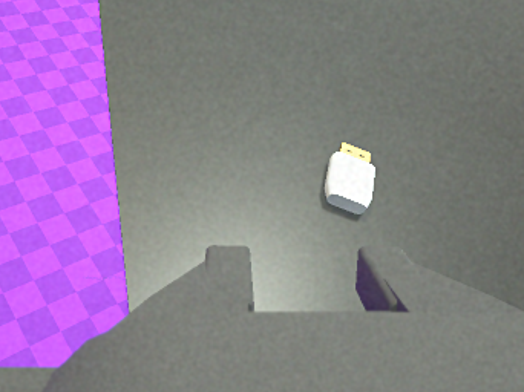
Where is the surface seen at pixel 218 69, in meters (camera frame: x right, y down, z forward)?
(-0.021, -0.062, 0.267)

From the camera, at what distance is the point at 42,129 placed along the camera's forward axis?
0.702 feet

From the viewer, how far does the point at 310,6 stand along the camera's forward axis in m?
0.328

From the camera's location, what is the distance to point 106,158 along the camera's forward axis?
8.49 inches

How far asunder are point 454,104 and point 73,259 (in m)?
0.224

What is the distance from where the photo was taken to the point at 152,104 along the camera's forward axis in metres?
0.239

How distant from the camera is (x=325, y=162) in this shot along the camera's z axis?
252 mm

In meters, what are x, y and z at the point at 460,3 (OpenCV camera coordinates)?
(0.138, -0.135, 0.390)

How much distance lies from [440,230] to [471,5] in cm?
22.0

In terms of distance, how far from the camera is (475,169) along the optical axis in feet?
0.928

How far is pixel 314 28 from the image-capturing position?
31.6 centimetres

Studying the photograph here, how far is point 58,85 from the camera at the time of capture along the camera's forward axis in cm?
23.1

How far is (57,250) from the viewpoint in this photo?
0.186 metres

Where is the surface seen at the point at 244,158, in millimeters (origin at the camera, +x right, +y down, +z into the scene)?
(-8, -16, 237)
